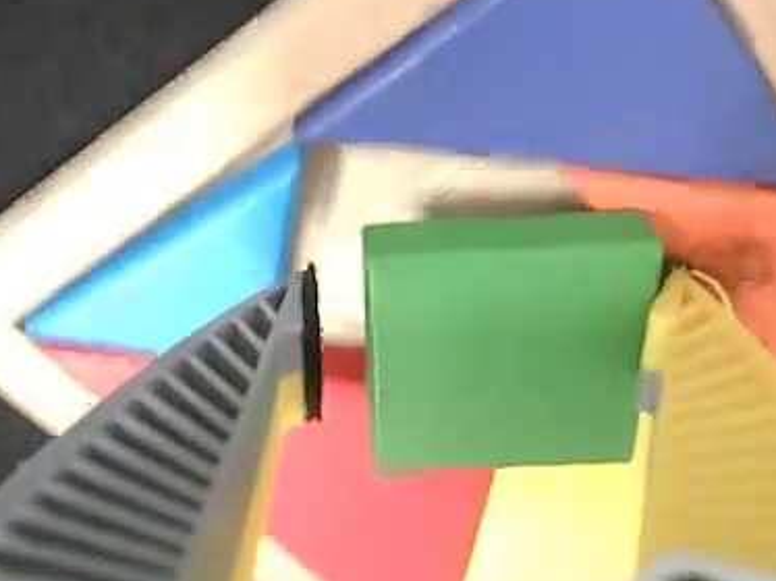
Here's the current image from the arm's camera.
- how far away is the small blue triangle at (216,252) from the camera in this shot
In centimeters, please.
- 12.2 cm
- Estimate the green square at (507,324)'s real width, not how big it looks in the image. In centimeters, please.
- 3.6 cm
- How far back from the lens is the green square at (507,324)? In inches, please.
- 4.8 in
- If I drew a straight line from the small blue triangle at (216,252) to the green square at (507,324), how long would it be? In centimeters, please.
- 3.9 cm
